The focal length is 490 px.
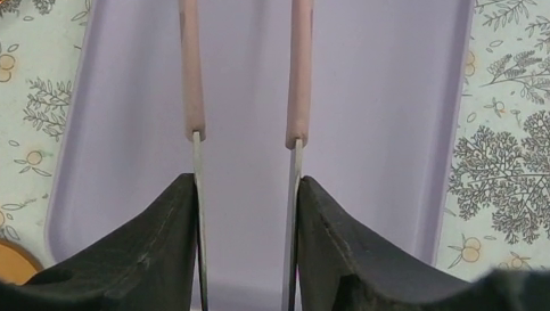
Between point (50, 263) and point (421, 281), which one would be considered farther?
point (50, 263)

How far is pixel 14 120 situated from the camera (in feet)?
0.905

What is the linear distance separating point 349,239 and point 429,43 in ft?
0.789

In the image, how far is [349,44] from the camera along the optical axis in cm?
29.9

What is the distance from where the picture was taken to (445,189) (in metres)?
0.294

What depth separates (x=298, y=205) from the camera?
0.130 metres

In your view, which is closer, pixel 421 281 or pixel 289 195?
pixel 421 281

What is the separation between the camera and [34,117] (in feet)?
0.910

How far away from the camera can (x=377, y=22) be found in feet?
0.989

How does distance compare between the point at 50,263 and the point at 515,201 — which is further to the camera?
the point at 515,201

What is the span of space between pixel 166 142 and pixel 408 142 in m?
0.145

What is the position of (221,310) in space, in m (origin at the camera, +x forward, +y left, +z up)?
(0.287, 0.031, -0.089)

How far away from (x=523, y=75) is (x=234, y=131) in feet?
0.610

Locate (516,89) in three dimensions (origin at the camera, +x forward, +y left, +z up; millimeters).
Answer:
(314, -151, 42)

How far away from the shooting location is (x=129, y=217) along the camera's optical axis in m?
0.282

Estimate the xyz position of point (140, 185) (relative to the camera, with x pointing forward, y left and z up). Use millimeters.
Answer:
(283, 78, -17)

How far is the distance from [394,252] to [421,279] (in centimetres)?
1.4

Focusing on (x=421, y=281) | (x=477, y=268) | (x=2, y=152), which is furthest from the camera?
(x=477, y=268)

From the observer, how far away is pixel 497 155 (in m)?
0.312

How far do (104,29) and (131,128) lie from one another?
61 mm

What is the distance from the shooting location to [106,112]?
0.281 meters

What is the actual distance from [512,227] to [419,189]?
0.213ft

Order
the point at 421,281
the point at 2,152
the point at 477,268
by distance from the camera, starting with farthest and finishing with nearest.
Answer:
the point at 477,268, the point at 2,152, the point at 421,281
